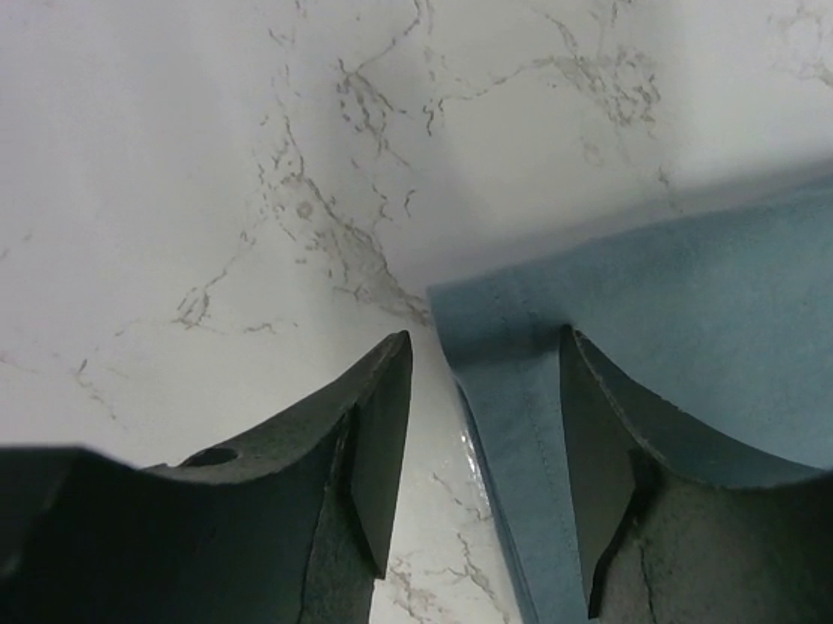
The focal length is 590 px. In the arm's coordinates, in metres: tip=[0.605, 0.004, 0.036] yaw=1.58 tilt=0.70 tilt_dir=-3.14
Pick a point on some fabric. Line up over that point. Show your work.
Fabric: at (791, 317)
Where the gripper would land: (482, 332)
Error right in the image ≈ 0.086 m
Error up in the image ≈ 0.003 m
Image right, in the arm's axes = (cos(yaw), sin(yaw)) = (cos(1.58), sin(1.58)) = (-0.009, 1.000)
Image up, in the arm's axes = (-sin(yaw), cos(yaw)) = (-1.000, -0.009)
Move = error right · image right + error up · image up = 0.086 · (-0.009, 1.000) + 0.003 · (-1.000, -0.009) = (-0.004, 0.086) m
New position = tip + move = (0.605, 0.004) + (-0.004, 0.086) = (0.601, 0.090) m
Distance to move = √((-0.004)² + 0.086²) = 0.086 m
Lined up already (within 0.02 m)? 0.086 ≥ 0.02, so no
